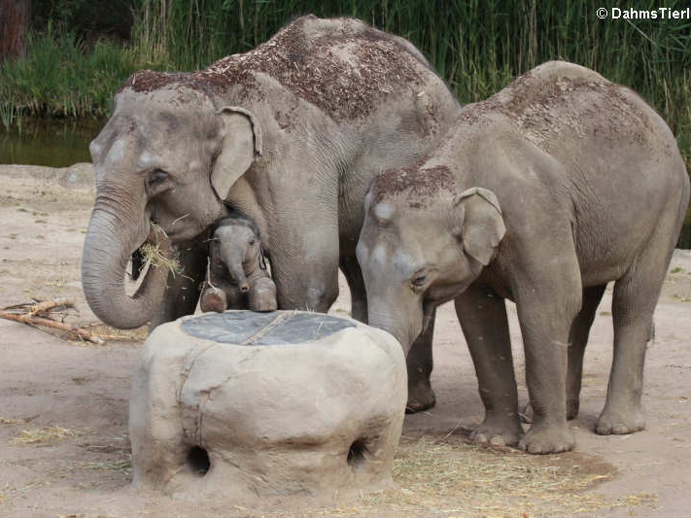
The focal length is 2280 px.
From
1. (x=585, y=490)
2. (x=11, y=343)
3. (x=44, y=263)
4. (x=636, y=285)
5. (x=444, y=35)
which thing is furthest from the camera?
(x=444, y=35)

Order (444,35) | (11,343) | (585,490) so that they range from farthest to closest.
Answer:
1. (444,35)
2. (11,343)
3. (585,490)

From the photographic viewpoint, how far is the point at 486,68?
22855 millimetres

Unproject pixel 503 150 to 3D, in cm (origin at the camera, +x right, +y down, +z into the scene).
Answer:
(69, -47, 993)

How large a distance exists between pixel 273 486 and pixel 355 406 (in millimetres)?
409

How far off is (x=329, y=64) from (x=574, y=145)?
4.00 ft

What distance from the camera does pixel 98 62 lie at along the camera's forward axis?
29106 mm

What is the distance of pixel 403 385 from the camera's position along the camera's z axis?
874 centimetres

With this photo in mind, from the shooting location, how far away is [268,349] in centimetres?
811

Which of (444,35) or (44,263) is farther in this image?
(444,35)

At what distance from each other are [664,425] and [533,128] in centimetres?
187

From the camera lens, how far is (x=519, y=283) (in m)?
9.95

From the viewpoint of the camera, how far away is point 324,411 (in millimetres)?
8061

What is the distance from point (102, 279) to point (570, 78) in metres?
2.81

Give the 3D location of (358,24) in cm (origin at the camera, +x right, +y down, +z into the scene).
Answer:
(6, -115, 1124)

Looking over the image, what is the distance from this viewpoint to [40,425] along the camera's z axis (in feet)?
35.4

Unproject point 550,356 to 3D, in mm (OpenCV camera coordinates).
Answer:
(910, 431, 10126)

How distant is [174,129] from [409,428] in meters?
2.43

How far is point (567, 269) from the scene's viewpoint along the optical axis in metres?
9.97

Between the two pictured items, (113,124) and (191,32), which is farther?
(191,32)

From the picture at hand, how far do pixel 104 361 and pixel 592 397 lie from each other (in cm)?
279

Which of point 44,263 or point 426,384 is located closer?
point 426,384

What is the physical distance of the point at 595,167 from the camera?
10324 mm
